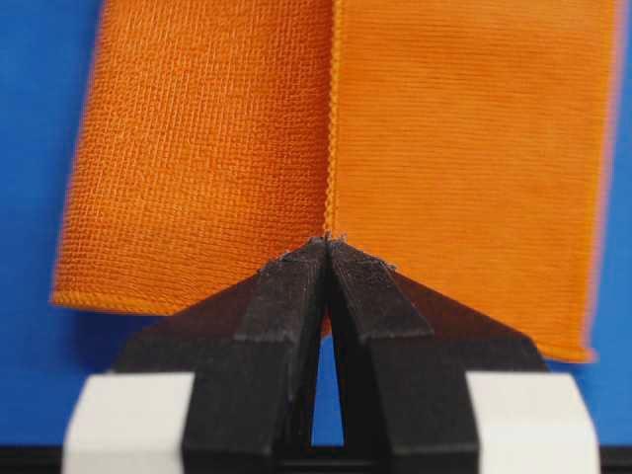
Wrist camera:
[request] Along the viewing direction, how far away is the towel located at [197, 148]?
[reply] approximately 19.5 cm
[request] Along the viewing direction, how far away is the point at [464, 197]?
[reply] approximately 20.1 cm
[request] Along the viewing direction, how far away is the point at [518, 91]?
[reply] approximately 21.0 cm
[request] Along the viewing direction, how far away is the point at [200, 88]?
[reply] approximately 19.9 cm
